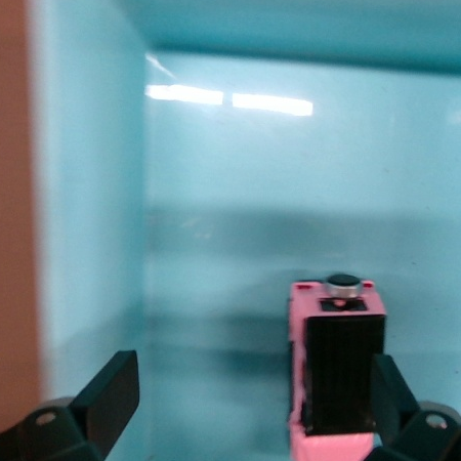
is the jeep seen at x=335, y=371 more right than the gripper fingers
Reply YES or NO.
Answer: YES.
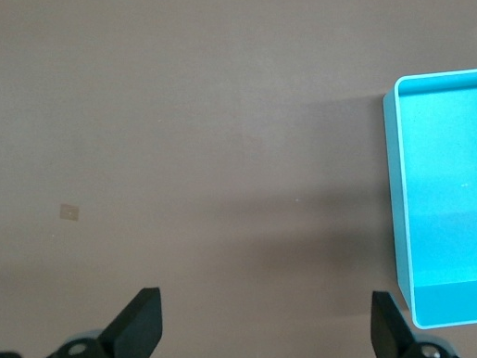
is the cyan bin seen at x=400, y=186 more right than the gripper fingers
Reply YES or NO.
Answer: YES.
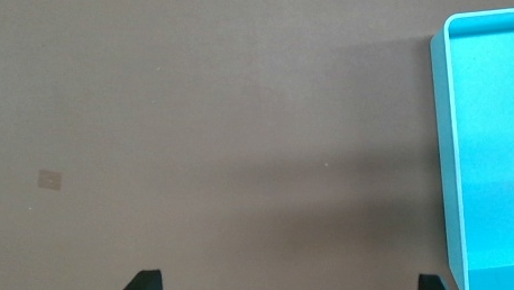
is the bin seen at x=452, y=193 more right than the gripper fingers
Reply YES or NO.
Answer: YES.
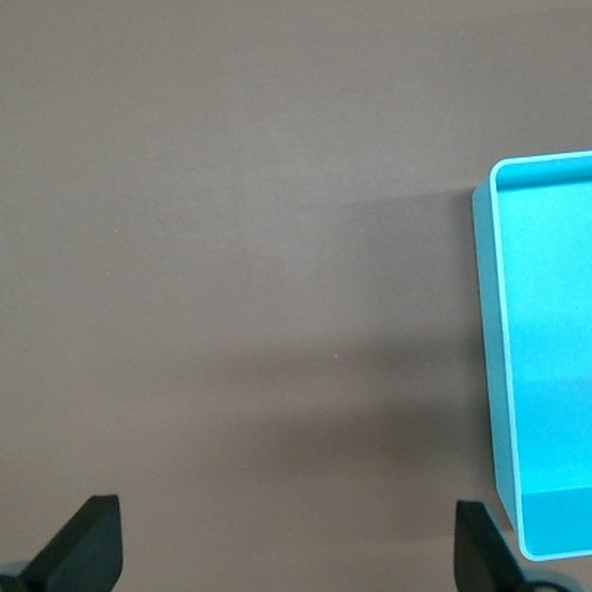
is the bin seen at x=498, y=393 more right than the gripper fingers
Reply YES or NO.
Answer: YES.
